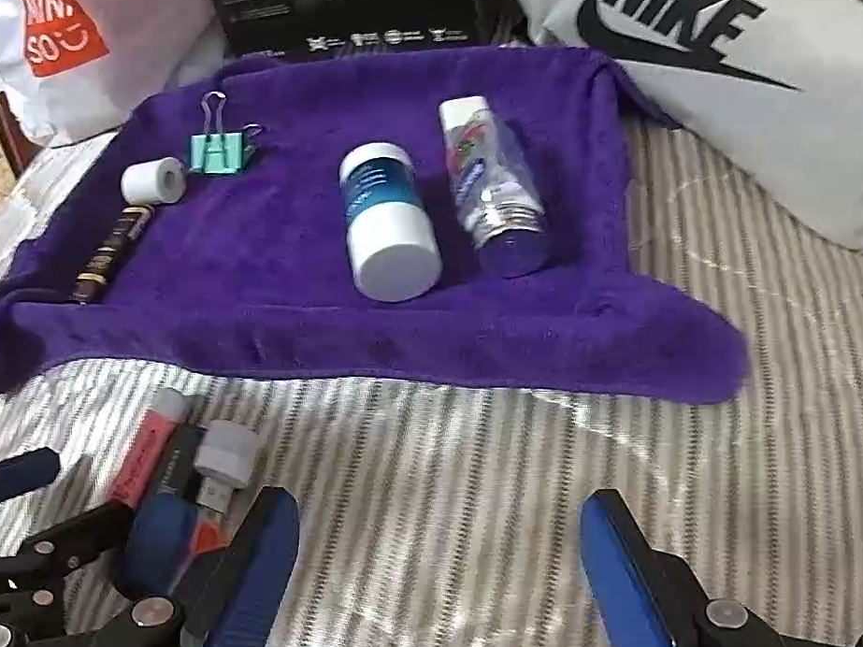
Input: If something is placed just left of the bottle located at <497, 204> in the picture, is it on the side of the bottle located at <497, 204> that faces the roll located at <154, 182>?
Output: yes
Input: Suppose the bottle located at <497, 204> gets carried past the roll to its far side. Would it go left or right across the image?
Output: left
